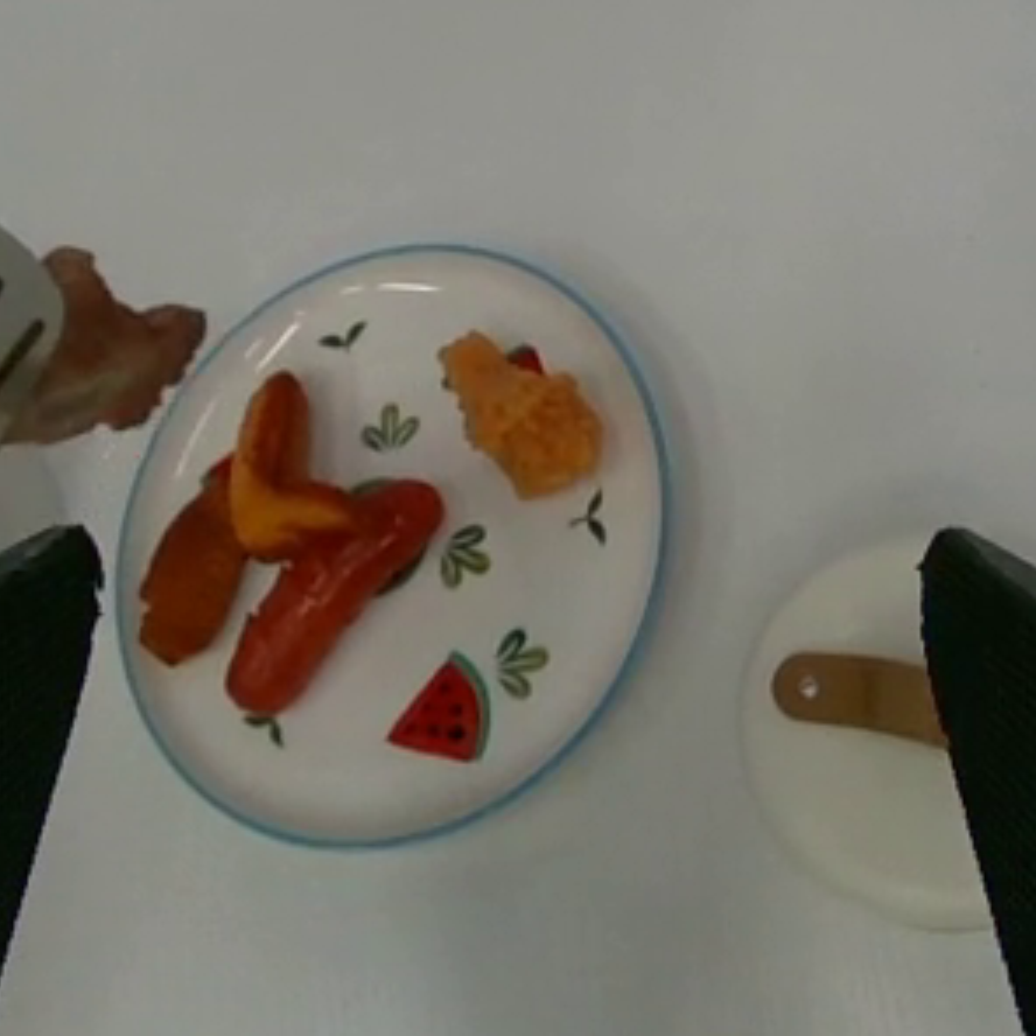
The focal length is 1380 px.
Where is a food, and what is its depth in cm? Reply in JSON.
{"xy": [526, 418], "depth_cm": 43.4}
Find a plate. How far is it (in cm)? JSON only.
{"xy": [519, 617], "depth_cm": 43.7}
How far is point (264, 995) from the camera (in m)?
0.43
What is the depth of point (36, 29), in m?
0.65
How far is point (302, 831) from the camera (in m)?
0.43
